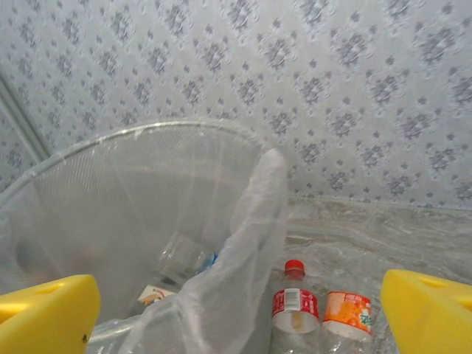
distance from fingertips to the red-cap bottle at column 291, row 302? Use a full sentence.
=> The distance separating the red-cap bottle at column 291, row 302 from the fingertips is 318 millimetres.
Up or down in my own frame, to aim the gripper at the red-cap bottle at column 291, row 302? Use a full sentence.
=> In gripper coordinates, pointing straight at the red-cap bottle at column 291, row 302 requires the gripper to move down.
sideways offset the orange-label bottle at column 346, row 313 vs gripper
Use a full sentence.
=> The horizontal offset in the image from the tool tip to the orange-label bottle at column 346, row 313 is 140 millimetres to the right.
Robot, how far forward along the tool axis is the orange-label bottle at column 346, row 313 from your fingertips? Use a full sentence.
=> Along the gripper's pointing direction, the orange-label bottle at column 346, row 313 lies ahead of the fingertips by 185 millimetres.
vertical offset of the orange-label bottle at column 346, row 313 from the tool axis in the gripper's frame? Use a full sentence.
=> In the eye-in-hand camera, the up/down gap between the gripper's aim and the orange-label bottle at column 346, row 313 is 240 millimetres down.
